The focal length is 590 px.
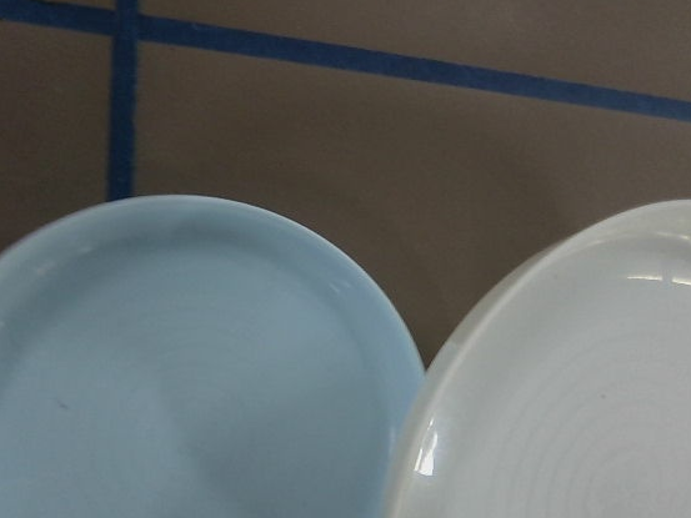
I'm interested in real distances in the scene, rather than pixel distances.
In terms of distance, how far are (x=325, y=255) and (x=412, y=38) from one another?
105 millimetres

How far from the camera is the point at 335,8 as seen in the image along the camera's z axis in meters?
0.245

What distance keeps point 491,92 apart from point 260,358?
0.154 m

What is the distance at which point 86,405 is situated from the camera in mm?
208

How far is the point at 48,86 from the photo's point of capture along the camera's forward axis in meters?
0.217

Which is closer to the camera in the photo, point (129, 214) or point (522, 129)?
point (129, 214)

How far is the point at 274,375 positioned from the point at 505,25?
18.3 centimetres

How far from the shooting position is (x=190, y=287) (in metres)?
0.216

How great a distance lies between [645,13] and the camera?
0.282 metres

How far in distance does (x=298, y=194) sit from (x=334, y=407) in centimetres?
8.8

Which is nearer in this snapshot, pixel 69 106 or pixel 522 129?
pixel 69 106

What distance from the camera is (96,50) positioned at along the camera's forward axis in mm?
221

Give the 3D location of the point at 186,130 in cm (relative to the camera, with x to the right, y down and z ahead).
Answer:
(-6.2, -5.1, 23.1)

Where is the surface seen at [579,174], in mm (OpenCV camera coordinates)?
(110, -40, 278)

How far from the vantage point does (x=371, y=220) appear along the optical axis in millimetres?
252

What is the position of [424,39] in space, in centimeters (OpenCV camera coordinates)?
(3.4, -9.5, 25.5)

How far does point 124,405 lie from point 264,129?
0.119 m

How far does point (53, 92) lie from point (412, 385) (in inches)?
6.96

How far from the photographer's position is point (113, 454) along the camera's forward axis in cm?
21.1

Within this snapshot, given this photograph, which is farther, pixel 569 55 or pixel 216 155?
pixel 569 55

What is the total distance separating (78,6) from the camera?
0.721 feet
